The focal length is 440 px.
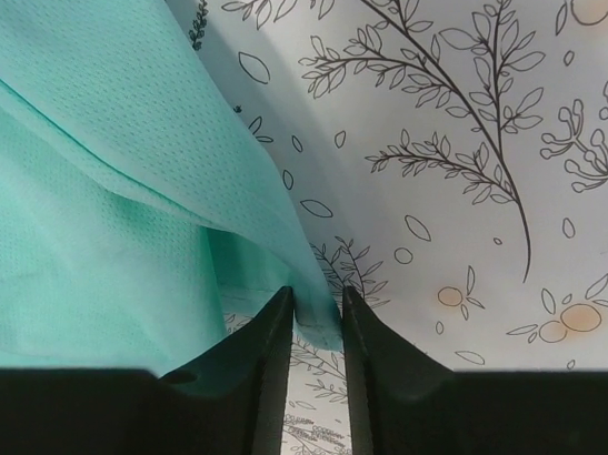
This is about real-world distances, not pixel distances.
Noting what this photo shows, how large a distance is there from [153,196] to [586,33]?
113mm

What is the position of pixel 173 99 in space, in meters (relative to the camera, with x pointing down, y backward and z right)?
(-0.032, -0.111, -0.033)

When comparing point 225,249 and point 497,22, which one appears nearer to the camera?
point 497,22

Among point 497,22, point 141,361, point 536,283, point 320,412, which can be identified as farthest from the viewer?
point 320,412

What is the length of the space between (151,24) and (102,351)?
0.112 metres

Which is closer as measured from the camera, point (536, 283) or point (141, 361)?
point (536, 283)

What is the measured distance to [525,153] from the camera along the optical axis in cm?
11.5

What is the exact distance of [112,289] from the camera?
0.457 ft

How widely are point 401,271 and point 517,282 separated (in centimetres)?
3.7

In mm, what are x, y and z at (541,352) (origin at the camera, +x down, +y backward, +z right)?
(44, -148, 83)

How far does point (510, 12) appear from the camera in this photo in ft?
0.328

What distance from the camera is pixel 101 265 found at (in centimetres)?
13.4

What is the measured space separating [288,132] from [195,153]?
0.028 meters

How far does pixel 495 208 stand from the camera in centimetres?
12.5

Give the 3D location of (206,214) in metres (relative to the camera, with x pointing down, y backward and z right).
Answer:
(-0.003, -0.118, -0.026)

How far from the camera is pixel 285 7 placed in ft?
0.362

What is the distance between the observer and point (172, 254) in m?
0.132

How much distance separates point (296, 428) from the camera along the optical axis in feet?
0.657

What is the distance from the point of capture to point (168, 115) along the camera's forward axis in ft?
0.367

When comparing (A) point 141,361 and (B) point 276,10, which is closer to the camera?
(B) point 276,10

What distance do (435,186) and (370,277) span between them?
0.129 feet

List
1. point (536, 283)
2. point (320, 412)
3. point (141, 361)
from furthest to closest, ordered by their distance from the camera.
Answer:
1. point (320, 412)
2. point (141, 361)
3. point (536, 283)

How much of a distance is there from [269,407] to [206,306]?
0.208 ft
